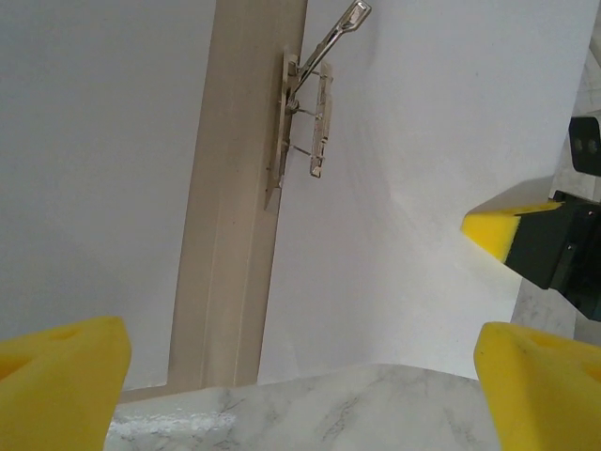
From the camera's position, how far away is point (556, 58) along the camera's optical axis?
0.857 feet

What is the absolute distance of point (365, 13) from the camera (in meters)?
0.181

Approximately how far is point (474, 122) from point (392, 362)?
0.205 metres

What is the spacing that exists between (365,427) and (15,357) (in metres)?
0.283

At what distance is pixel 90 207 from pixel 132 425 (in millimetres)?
111

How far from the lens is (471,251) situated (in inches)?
11.43

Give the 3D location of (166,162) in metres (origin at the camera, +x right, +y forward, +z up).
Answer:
(-0.067, 0.187, 0.031)

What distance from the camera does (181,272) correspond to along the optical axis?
194 millimetres

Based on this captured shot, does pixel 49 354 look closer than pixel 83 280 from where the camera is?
Yes

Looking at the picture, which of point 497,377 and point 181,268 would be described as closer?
point 497,377

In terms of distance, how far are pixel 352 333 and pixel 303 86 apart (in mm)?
179

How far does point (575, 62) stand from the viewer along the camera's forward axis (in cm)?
26.0

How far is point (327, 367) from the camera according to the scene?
262mm

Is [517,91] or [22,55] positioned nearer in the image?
[22,55]

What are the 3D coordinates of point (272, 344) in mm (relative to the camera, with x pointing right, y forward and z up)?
(-17, 231, -76)

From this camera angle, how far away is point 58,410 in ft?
0.228

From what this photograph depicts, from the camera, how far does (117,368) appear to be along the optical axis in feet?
0.295
